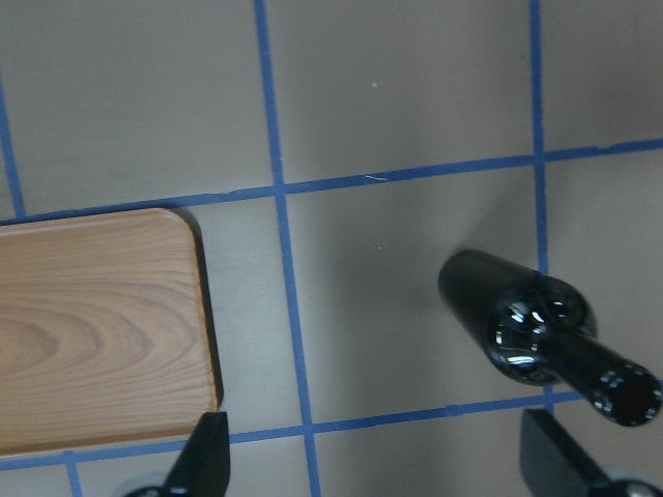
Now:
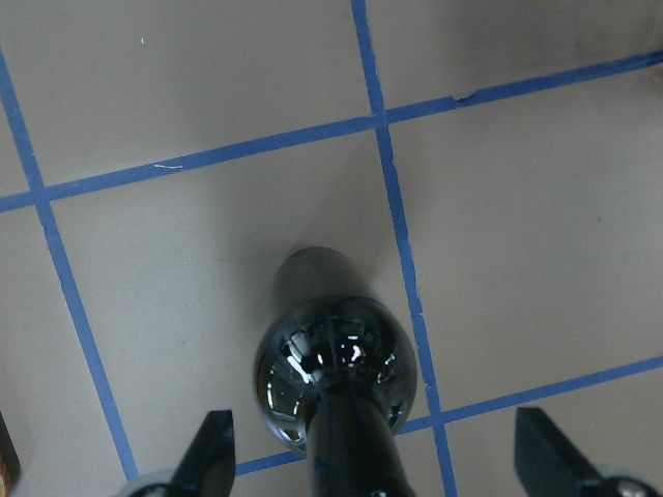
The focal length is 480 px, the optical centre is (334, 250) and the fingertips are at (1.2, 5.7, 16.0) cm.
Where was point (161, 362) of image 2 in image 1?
[343, 327]
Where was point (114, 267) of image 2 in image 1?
[322, 248]
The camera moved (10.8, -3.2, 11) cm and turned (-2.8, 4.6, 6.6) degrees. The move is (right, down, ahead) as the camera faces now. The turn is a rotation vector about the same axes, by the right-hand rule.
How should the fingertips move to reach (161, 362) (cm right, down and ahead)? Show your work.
Match in image 1: (343, 327)
Lens distortion: small
Corrected for the turn = (343, 327) rotated by (2.8, -4.6, -6.6) degrees = (312, 304)
Shift in x = 312 − 161 = 151 px
Pixels from centre = 312 − 334 = -22 px
Depth = (focal length × move right − pixels from centre × move ahead) / shift = (480 × 10.8 − (-22) × 11) / 151 = (5184 − (-242)) / 151 = 5426 / 151 = 35.9 cm
Right of the camera = (x − centre x) × depth / focal length = (161 − 334) × 35.9 / 480 = -12.9 cm
Down from the camera = (y − centre y) × depth / focal length = (362 − 250) × 35.9 / 480 = 8.4 cm
Offset = (right, down, depth) − fingertips = (-12.9, 8.4, 35.9) − (1.2, 5.7, 16.0) = (-14.1, 2.7, 19.9) cm
Would the fingertips close on that exact spot? no
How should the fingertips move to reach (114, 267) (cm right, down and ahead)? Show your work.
Match in image 1: (322, 248)
Lens distortion: small
Corrected for the turn = (322, 248) rotated by (2.8, -4.6, -6.6) degrees = (282, 228)
Shift in x = 282 − 114 = 168 px
Pixels from centre = 282 − 334 = -52 px
Depth = (focal length × move right − pixels from centre × move ahead) / shift = (480 × 10.8 − (-52) × 11) / 168 = (5184 − (-572)) / 168 = 5756 / 168 = 34.3 cm
Right of the camera = (x − centre x) × depth / focal length = (114 − 334) × 34.3 / 480 = -15.7 cm
Down from the camera = (y − centre y) × depth / focal length = (267 − 250) × 34.3 / 480 = 1.2 cm
Offset = (right, down, depth) − fingertips = (-15.7, 1.2, 34.3) − (1.2, 5.7, 16.0) = (-16.9, -4.5, 18.3) cm
Would the fingertips close on that exact spot? no
